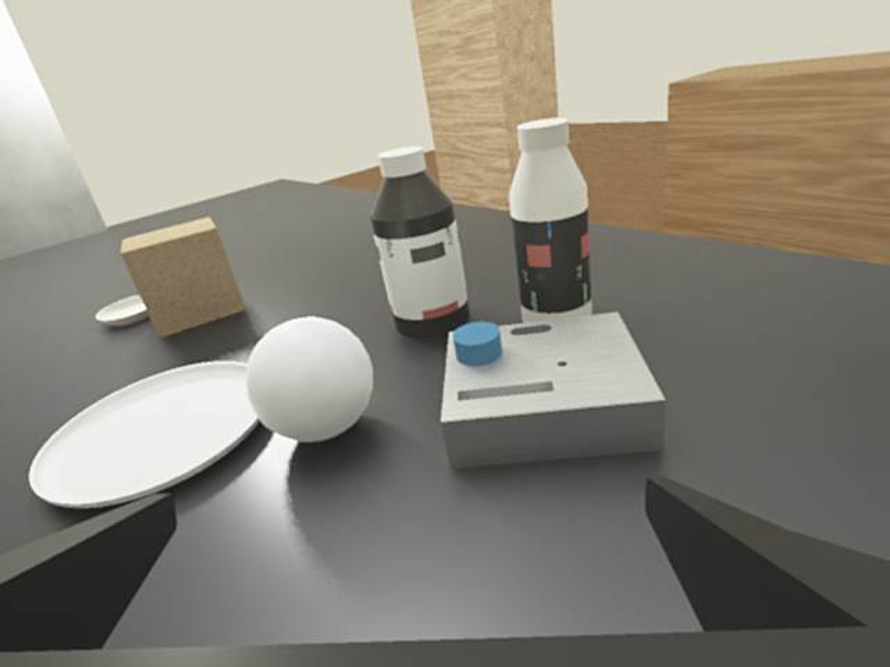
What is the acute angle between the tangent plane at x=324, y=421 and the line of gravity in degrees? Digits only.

15

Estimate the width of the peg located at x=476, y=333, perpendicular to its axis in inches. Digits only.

1

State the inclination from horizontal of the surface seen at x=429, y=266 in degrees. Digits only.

90

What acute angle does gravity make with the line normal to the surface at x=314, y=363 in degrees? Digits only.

50

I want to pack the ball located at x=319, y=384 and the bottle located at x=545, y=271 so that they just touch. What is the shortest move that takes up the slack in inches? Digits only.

5

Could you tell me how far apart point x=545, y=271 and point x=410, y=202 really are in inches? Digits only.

4

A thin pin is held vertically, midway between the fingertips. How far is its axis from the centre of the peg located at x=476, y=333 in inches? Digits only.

7

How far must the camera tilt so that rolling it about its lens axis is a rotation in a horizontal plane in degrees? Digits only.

63

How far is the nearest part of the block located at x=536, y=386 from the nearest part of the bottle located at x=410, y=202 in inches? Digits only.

2

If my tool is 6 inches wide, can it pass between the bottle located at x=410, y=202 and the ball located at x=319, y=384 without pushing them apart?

No

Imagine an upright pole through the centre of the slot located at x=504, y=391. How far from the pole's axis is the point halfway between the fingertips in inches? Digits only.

5

